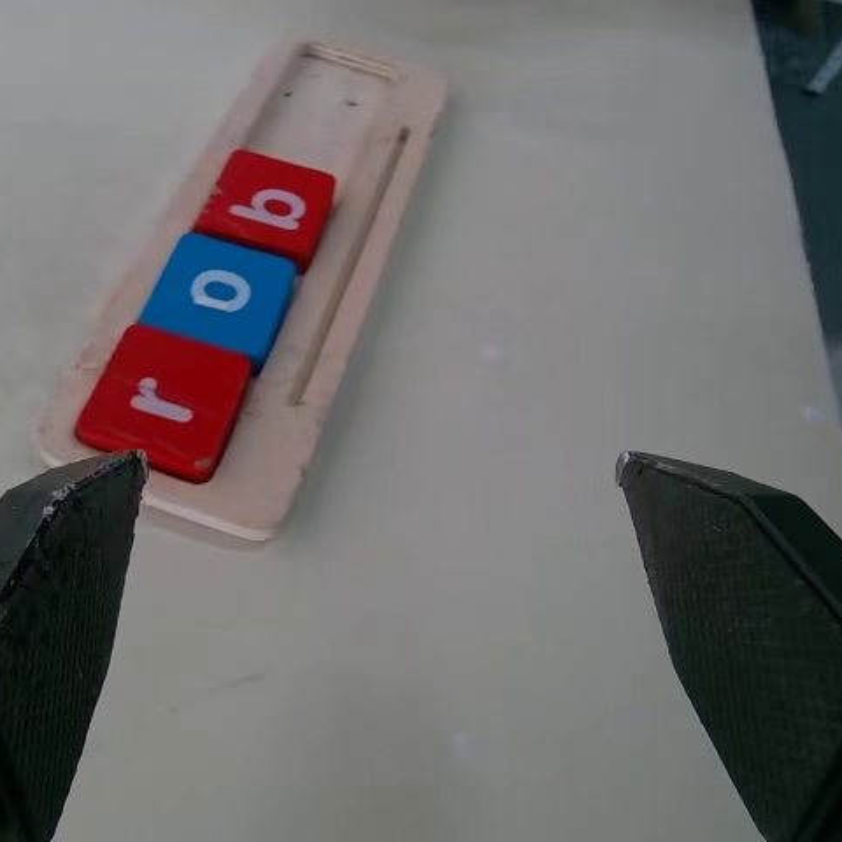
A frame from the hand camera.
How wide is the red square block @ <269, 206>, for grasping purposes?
3.1 cm
